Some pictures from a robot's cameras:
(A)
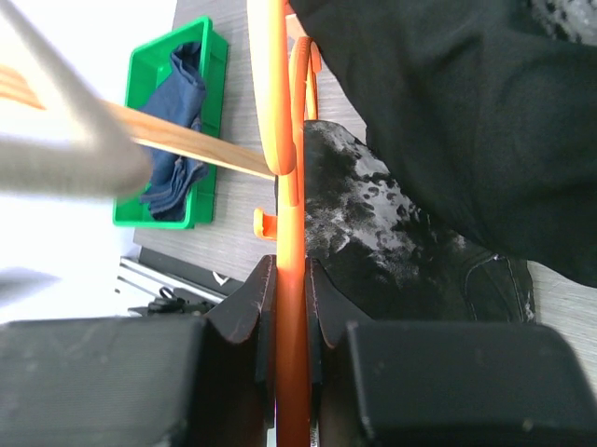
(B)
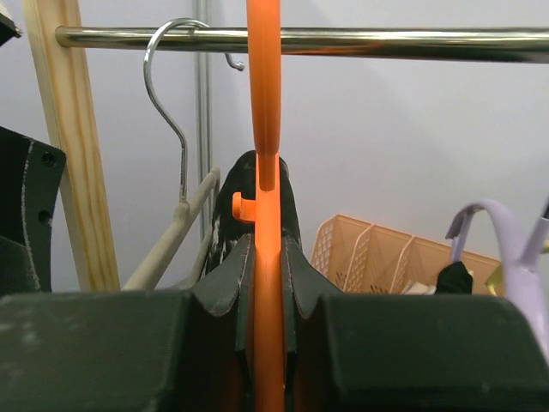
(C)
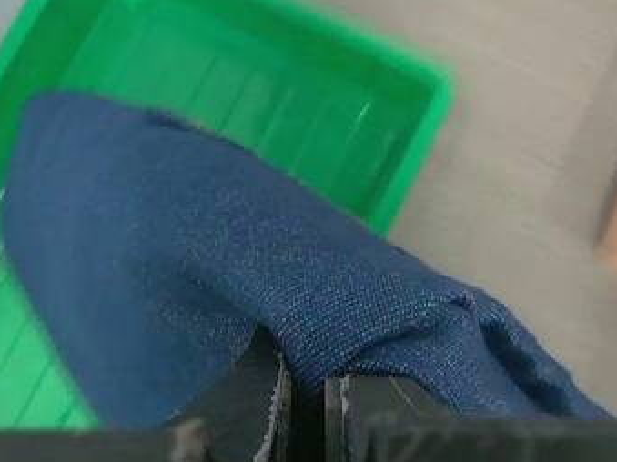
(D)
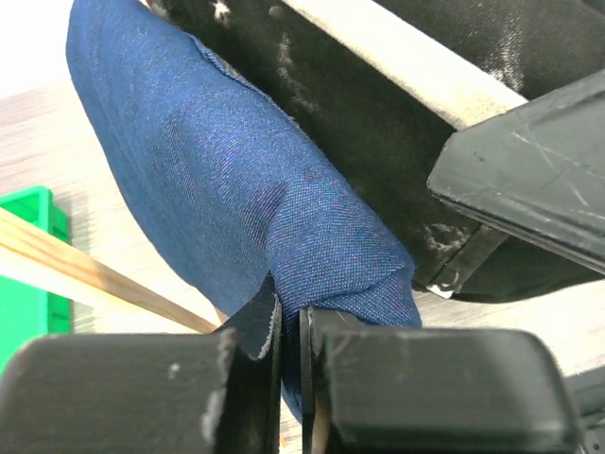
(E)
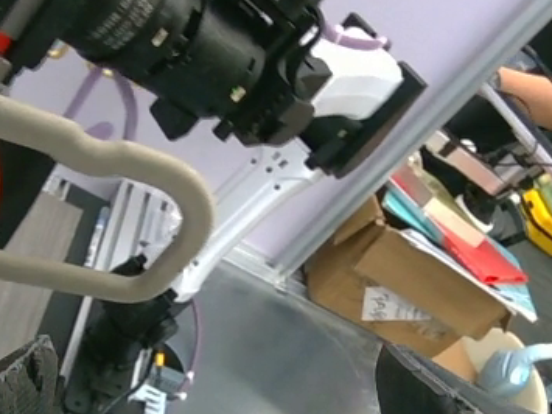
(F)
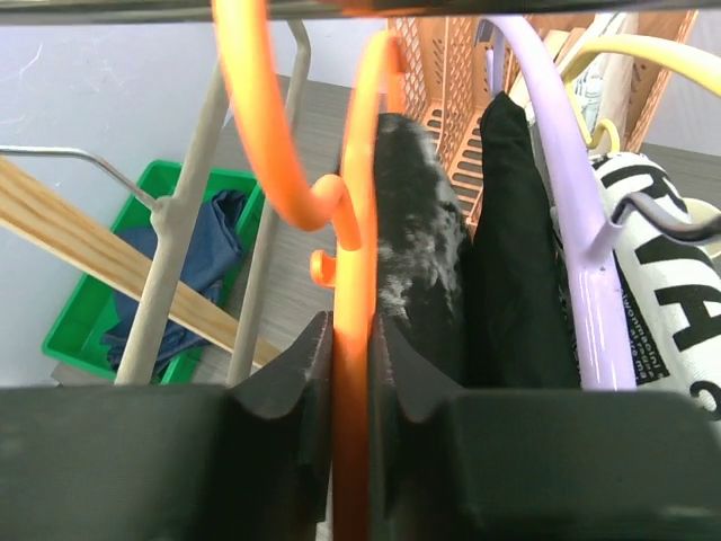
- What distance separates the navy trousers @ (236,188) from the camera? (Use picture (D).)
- 0.137m
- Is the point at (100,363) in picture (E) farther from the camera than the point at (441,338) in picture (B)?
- yes
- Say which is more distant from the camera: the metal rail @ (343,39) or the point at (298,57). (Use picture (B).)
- the point at (298,57)
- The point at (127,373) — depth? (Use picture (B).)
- 0.029m
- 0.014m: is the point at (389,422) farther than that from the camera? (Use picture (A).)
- yes
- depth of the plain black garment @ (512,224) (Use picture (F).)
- 0.245m
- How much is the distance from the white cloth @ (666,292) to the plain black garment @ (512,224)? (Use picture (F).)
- 0.081m
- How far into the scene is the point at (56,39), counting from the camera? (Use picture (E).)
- 0.215m
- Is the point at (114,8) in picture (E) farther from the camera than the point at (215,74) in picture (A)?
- no
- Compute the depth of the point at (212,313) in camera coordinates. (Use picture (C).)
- 0.131m
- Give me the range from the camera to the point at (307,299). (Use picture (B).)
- 0.078m
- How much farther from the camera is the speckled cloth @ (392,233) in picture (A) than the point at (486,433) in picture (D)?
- 0.219m
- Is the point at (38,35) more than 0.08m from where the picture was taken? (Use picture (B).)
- yes
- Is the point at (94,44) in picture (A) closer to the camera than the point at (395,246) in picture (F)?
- no
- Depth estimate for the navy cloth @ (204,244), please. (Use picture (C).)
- 0.131m
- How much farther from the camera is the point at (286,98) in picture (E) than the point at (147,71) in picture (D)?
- 0.153m
